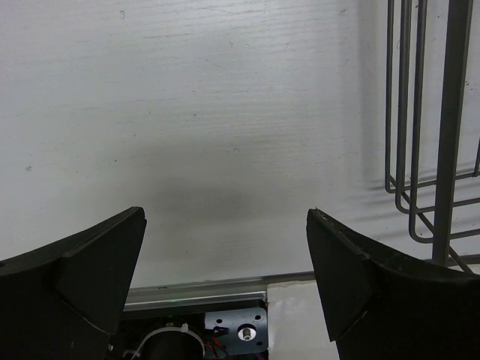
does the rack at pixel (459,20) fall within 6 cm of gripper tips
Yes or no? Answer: No.
